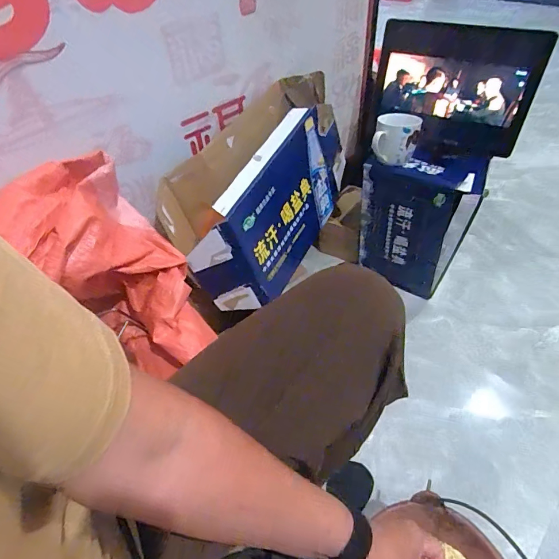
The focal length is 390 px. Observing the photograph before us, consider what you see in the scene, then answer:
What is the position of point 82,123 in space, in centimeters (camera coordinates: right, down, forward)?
(-28.9, -22.9, 57.2)

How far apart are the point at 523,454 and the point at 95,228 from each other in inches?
32.25

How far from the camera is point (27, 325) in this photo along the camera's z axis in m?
0.170

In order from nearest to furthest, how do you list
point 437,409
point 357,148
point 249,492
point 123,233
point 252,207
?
point 249,492 → point 123,233 → point 252,207 → point 437,409 → point 357,148

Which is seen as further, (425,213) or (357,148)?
(357,148)

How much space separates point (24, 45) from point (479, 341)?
3.171ft

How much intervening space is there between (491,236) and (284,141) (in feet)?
2.438

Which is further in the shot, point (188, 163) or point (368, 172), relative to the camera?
point (368, 172)

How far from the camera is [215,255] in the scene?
25.17 inches

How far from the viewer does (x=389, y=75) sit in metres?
0.840

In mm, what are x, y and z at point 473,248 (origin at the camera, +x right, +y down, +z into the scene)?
(532, -84, 1067)

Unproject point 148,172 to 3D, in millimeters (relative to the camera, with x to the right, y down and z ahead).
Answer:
(-221, -180, 655)

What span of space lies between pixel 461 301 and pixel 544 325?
0.615 ft

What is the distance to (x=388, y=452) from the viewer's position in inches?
29.45

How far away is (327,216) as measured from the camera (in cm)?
90.2

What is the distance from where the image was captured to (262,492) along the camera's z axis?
0.933ft

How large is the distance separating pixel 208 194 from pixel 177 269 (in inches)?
6.17

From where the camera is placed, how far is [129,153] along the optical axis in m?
0.626

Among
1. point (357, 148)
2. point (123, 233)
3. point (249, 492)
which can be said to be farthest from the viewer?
point (357, 148)

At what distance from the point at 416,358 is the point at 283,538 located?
0.629 m

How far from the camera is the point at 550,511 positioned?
2.144 ft

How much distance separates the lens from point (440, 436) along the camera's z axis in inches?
29.68

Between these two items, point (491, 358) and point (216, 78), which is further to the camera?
point (491, 358)
